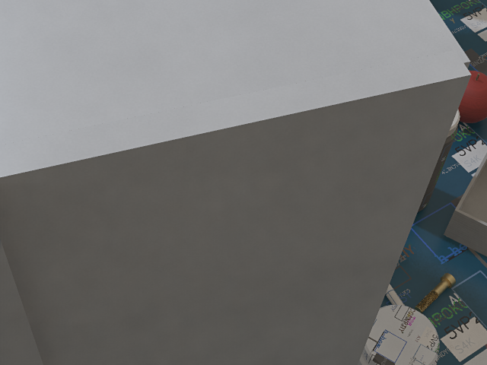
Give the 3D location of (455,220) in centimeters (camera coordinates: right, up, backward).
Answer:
(23.8, -4.2, -92.4)

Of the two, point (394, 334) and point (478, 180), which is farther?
point (478, 180)

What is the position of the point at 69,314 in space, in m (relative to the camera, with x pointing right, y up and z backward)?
(-0.078, -0.059, -0.370)

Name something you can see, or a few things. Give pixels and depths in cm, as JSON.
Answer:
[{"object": "bolt", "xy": [436, 292], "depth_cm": 89.3}]

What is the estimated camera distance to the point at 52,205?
0.996ft

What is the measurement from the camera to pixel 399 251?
42.7 centimetres

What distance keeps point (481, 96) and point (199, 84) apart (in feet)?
2.514

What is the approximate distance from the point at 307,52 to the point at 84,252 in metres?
0.121

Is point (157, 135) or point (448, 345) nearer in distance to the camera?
point (157, 135)

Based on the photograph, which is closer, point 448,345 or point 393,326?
point 393,326

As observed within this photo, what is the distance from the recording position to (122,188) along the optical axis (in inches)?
12.15

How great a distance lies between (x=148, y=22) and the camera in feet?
1.089

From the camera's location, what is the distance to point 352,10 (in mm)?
343

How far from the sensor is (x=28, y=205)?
0.299 meters

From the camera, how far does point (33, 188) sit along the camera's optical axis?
0.292m

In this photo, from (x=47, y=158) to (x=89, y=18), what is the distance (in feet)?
0.238

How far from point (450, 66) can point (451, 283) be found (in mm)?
613

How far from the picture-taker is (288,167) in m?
0.333
